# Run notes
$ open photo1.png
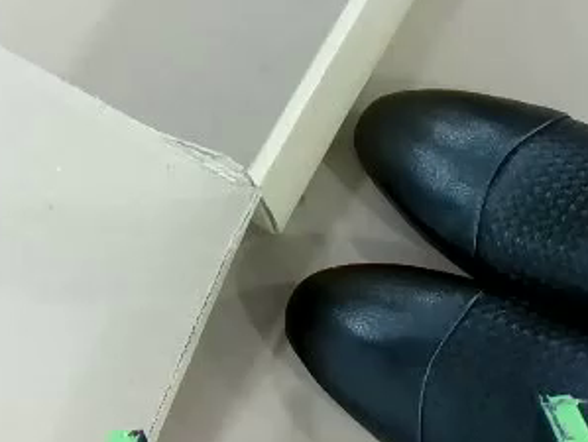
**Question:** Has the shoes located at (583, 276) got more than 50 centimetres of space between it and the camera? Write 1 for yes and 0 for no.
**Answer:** 0

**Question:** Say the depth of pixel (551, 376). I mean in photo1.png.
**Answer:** 25.5 centimetres

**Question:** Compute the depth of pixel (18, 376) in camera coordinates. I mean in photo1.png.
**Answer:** 27.4 centimetres

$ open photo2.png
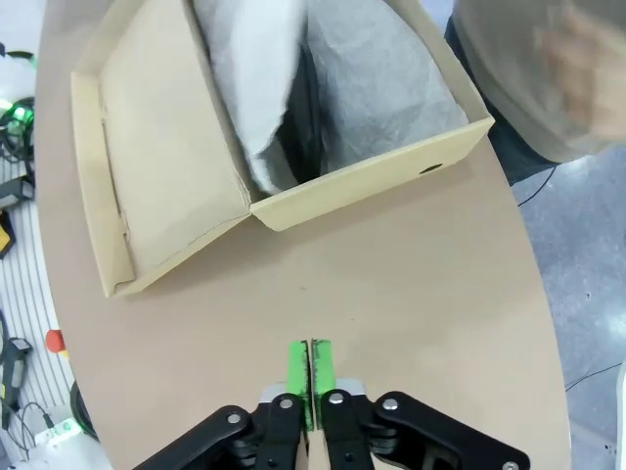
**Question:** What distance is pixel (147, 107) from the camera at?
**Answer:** 33.5 centimetres

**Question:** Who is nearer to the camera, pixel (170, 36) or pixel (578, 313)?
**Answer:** pixel (170, 36)

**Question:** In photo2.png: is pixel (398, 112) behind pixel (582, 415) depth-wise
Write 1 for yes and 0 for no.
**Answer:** 0

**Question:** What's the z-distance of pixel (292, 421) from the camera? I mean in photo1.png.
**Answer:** 32.0 centimetres

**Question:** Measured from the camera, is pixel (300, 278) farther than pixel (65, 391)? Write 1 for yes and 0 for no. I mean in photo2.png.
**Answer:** 0

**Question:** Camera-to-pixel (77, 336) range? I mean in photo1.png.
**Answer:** 25.2 centimetres

